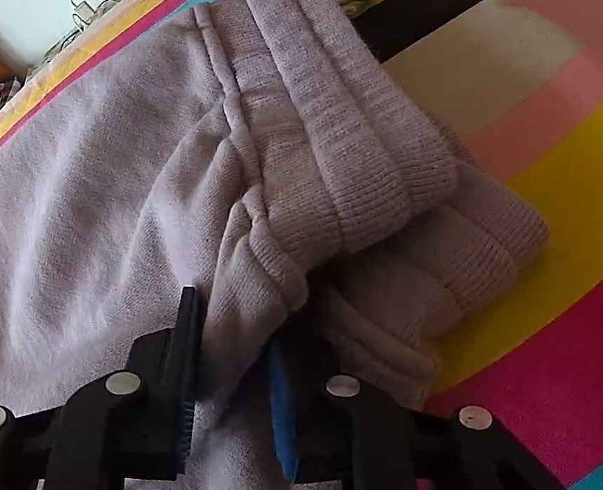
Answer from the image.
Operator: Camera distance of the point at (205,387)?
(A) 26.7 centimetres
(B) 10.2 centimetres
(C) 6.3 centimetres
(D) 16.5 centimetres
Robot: (B)
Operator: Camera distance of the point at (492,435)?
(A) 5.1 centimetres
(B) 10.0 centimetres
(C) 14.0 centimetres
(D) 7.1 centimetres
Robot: (D)
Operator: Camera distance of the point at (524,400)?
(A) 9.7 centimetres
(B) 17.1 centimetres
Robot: (A)
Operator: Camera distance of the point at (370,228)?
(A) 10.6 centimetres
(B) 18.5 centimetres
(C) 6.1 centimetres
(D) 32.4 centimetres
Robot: (A)
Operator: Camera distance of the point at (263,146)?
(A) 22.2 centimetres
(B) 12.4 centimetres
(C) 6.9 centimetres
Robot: (B)
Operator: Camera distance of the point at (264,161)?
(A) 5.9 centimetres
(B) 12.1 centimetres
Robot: (B)
